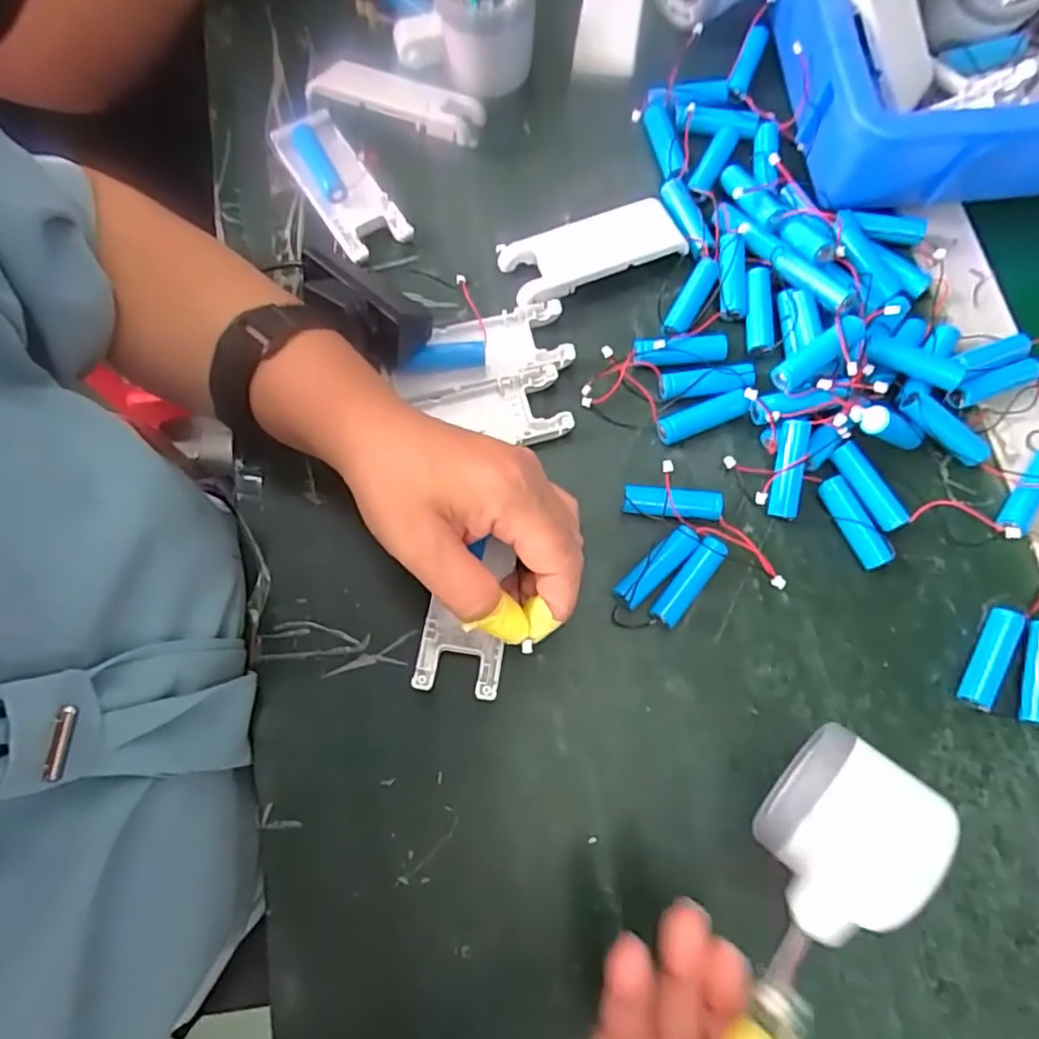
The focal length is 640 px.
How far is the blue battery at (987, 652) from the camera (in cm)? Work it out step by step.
Edge pixels: (1011, 608), (972, 705)
Real size ≈ 5.2 cm
Apparent size = √((1011 - 972)² + (705 - 608)²) = 105 px
Distance = focal length × real size / apparent size = 640 × 5.2 / 105 = 31.7 cm
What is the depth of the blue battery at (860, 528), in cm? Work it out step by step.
Edge pixels: (825, 479), (884, 567)
Real size ≈ 5.5 cm
Apparent size = √((884 - 825)² + (567 - 479)²) = 106 px
Distance = focal length × real size / apparent size = 640 × 5.5 / 106 = 33.2 cm
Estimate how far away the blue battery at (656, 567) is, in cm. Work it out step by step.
Edge pixels: (623, 602), (694, 531)
Real size ≈ 5.1 cm
Apparent size = √((694 - 623)² + (602 - 531)²) = 100 px
Distance = focal length × real size / apparent size = 640 × 5.1 / 100 = 32.6 cm
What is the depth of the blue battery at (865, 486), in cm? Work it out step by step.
Edge pixels: (838, 446), (899, 528)
Real size ≈ 5.4 cm
Apparent size = √((899 - 838)² + (528 - 446)²) = 102 px
Distance = focal length × real size / apparent size = 640 × 5.4 / 102 = 33.9 cm
